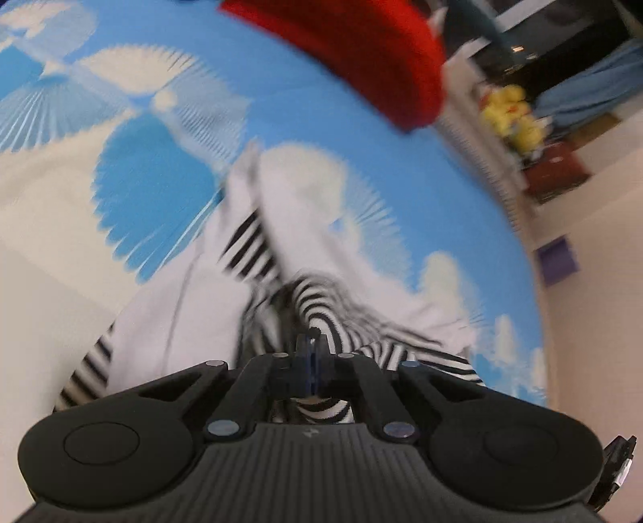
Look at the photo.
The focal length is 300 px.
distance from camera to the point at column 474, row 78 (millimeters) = 1406
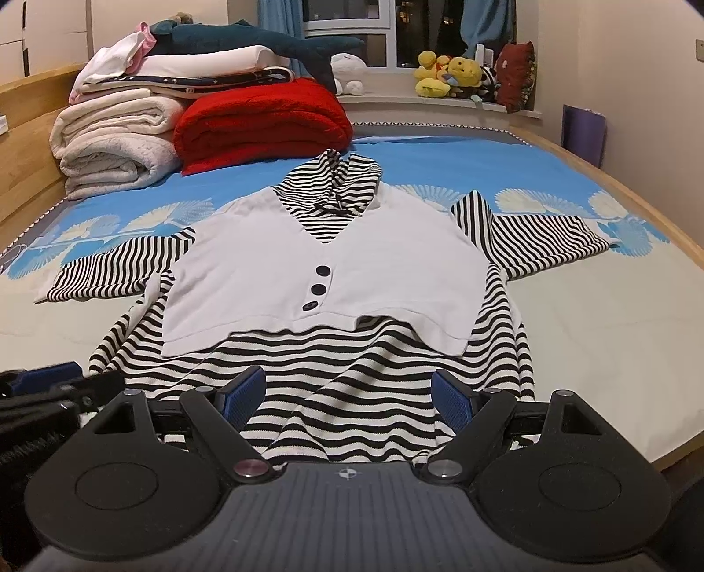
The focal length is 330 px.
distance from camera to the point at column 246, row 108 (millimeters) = 833
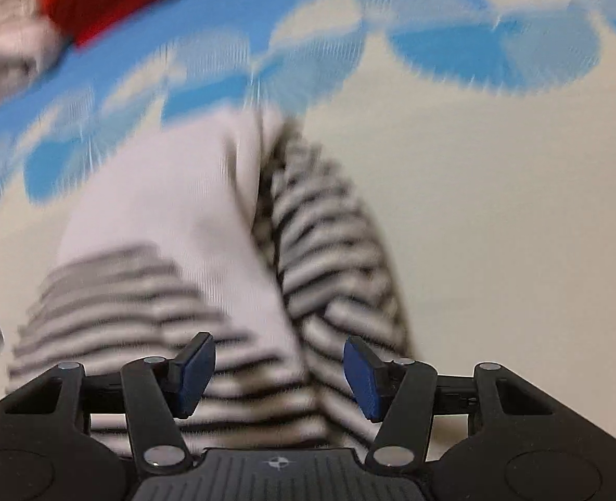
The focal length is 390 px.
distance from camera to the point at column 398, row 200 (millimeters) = 270
